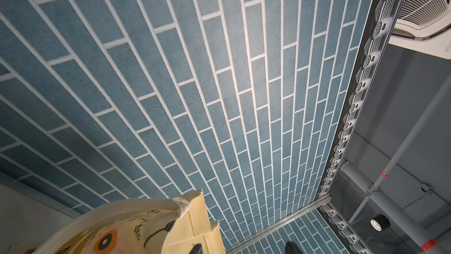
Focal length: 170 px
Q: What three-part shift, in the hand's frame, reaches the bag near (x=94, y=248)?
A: 16.6 centimetres to the left, then 9.4 centimetres down, then 6.2 centimetres forward
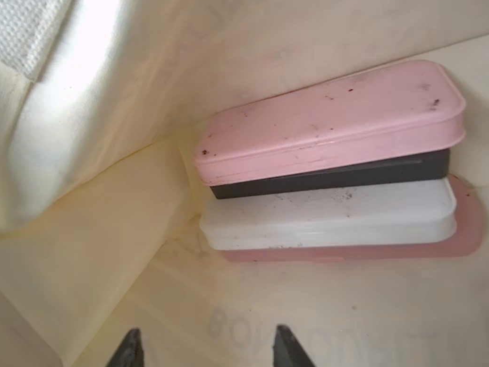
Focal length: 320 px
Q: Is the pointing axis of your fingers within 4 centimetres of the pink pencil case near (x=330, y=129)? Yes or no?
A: no
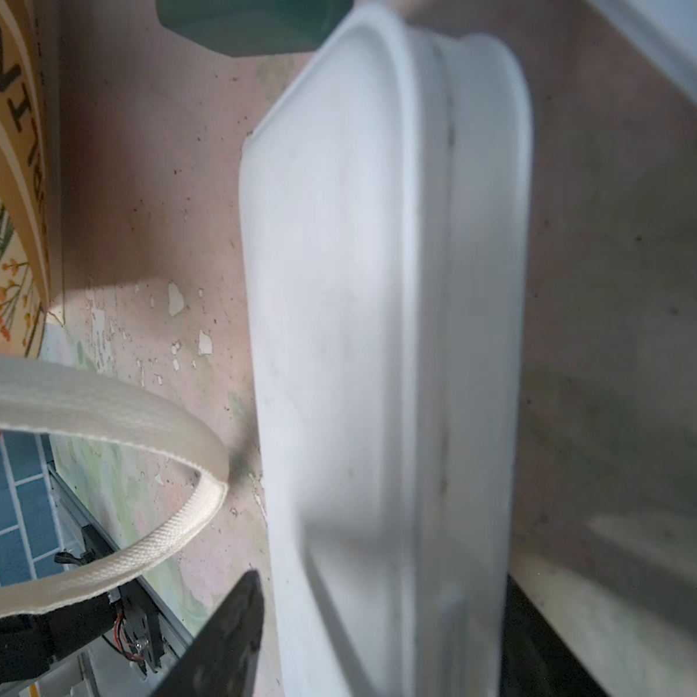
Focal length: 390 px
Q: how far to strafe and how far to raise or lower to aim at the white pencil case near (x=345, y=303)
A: 0.4 centimetres to the left, then 6.4 centimetres up
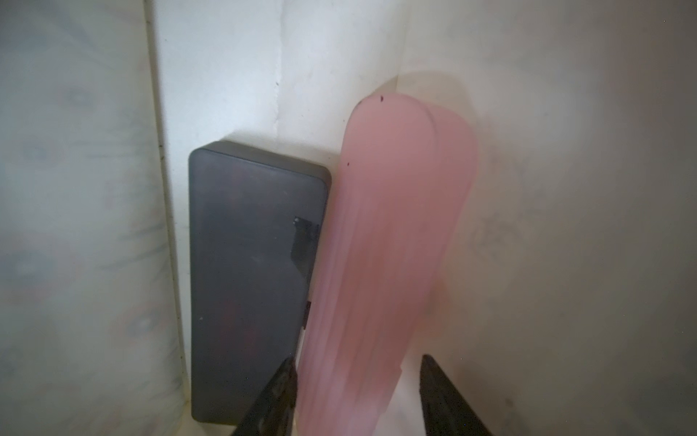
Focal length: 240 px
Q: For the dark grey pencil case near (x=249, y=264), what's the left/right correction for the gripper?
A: 5.3 centimetres to the left
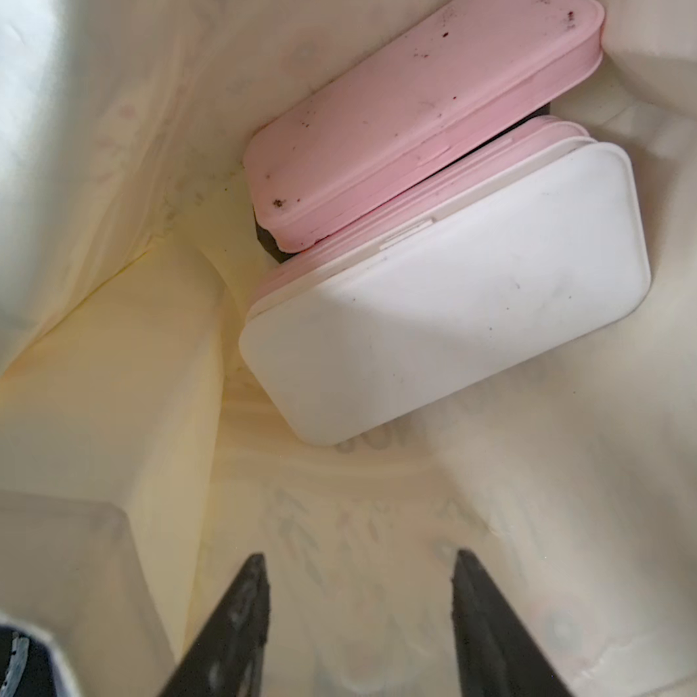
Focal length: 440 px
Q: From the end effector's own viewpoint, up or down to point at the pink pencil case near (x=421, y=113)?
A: up
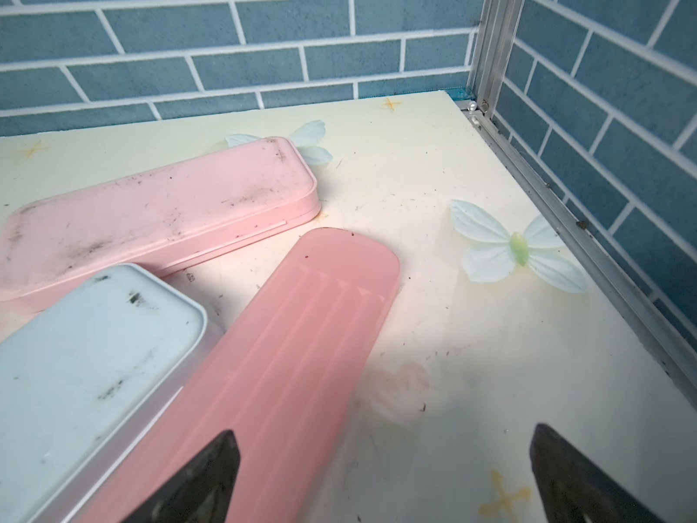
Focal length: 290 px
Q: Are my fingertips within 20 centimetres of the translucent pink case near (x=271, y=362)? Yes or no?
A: yes
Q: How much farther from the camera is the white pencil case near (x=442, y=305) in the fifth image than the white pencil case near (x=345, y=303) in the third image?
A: 14.7 centimetres
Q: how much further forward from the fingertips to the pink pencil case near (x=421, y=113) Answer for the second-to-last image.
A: roughly 18.2 centimetres
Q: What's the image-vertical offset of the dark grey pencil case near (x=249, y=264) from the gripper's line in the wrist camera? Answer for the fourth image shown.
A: 1.6 centimetres up
